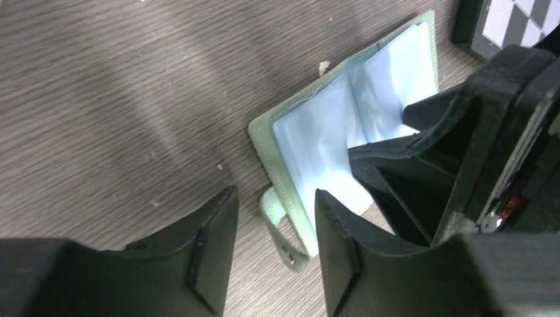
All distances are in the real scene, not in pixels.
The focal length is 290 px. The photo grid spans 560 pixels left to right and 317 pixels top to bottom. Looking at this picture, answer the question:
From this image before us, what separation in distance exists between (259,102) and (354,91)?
0.061 meters

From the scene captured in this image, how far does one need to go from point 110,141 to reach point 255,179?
7.3cm

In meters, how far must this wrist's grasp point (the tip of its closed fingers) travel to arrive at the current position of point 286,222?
0.036

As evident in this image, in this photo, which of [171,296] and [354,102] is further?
[354,102]

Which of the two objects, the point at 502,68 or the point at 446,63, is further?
the point at 446,63

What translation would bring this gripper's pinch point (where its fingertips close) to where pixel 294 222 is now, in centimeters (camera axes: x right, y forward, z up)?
(1.2, 2.8, -2.1)

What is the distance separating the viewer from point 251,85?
145 millimetres

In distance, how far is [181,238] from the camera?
0.269 feet

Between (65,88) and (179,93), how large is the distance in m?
0.041

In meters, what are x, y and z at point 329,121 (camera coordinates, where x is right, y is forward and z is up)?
(0.029, 0.165, 0.022)

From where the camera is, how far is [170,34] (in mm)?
120

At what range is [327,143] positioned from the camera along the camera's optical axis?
169 mm

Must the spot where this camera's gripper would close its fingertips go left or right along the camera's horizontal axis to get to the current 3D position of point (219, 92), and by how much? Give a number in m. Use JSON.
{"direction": "left", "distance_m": 0.026}

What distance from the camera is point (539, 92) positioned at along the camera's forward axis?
0.212 ft

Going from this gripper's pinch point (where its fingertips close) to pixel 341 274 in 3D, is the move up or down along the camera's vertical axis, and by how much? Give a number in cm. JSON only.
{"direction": "down", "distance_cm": 1.7}

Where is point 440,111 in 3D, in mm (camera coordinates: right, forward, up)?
(100, 176, 29)

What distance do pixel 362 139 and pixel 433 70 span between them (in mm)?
90

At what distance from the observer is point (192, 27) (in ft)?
0.407

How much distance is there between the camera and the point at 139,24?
0.371ft

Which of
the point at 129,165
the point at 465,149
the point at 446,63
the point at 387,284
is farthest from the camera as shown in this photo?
the point at 446,63

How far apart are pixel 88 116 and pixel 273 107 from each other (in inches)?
3.34

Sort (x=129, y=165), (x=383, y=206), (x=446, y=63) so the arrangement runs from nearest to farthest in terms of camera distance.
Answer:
(x=129, y=165), (x=383, y=206), (x=446, y=63)

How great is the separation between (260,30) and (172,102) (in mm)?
57

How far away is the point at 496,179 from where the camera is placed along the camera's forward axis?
0.081 metres

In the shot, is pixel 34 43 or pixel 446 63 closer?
pixel 34 43

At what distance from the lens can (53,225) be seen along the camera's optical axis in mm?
112

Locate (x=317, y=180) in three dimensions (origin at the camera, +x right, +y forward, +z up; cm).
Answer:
(2.3, 17.5, -1.3)
